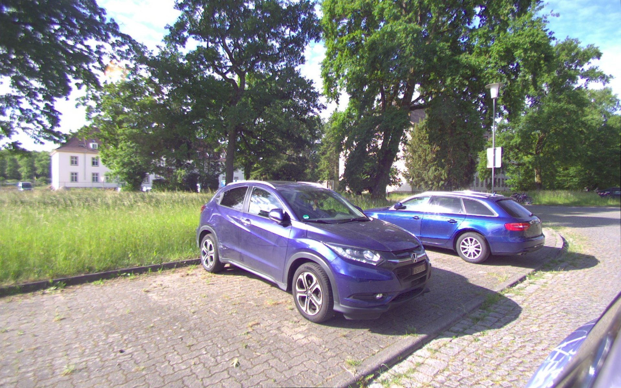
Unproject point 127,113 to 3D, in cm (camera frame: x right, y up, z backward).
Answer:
(-2594, 1075, -4668)

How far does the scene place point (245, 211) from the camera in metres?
4.89

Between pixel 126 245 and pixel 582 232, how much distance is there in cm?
1394

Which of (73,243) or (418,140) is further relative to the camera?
(418,140)

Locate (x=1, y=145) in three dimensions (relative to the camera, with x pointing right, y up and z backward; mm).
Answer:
(-20123, 2807, -21192)

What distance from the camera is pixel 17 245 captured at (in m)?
5.26

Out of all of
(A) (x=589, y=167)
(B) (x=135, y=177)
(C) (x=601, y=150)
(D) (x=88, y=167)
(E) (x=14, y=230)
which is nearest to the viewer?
(E) (x=14, y=230)

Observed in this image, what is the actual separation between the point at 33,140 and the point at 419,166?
4095 cm

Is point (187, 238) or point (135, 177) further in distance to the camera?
point (135, 177)

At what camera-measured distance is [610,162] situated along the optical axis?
5437 centimetres

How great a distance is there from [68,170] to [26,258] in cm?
8899

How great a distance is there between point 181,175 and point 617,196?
1827 inches

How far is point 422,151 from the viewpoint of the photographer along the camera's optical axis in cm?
4268

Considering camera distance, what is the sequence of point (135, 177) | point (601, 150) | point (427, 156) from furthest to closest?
point (601, 150)
point (135, 177)
point (427, 156)

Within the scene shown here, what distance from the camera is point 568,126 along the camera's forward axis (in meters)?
44.2

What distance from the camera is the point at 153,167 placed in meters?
42.1

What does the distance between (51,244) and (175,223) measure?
224 centimetres

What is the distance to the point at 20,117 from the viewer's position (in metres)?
21.8

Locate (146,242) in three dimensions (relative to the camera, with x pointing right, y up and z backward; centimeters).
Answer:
(-318, -99, -638)

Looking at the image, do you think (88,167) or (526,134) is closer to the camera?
(526,134)

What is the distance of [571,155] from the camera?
44189mm

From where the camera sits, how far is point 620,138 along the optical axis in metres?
55.4

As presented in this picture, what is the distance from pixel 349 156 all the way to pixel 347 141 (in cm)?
207
